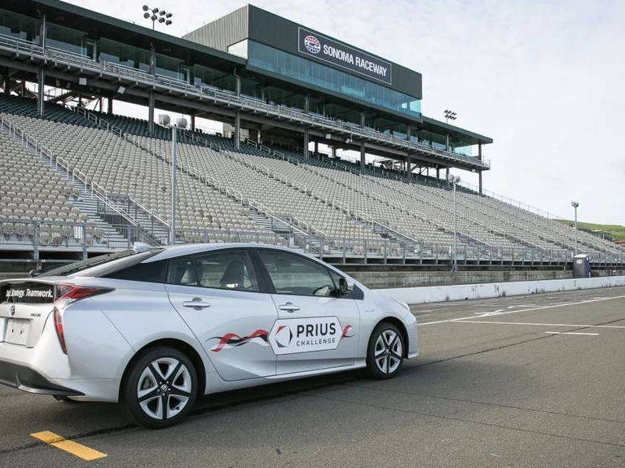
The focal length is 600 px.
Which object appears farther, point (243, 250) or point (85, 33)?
point (85, 33)

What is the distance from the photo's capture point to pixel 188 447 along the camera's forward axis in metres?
4.53

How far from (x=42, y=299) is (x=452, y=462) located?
11.4 feet

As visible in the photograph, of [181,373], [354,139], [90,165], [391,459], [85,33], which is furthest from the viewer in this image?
[354,139]

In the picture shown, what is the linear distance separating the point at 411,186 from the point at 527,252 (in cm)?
1847

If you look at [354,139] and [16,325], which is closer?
[16,325]

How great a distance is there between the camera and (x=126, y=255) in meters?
5.67

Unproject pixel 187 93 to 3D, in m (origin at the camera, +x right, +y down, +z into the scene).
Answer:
(-8.50, -9.59, 41.27)

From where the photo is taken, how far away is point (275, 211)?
1195 inches

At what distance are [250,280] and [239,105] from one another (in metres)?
39.5

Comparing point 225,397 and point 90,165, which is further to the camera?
point 90,165

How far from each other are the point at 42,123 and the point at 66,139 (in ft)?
9.04

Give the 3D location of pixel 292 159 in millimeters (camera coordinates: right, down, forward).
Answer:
(-1613, -6026, 48314)

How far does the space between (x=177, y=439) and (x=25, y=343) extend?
4.93 feet

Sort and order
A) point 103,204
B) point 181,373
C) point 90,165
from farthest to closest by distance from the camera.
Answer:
point 90,165, point 103,204, point 181,373

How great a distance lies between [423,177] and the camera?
64.8m

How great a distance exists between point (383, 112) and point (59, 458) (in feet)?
182

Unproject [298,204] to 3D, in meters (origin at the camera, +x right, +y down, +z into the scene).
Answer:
(-0.76, -1.65, 33.84)

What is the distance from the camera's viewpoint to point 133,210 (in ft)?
77.5

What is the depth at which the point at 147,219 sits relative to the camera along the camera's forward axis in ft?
75.8

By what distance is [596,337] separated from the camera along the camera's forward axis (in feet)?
33.4

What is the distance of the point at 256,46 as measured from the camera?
153 feet

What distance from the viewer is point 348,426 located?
500cm
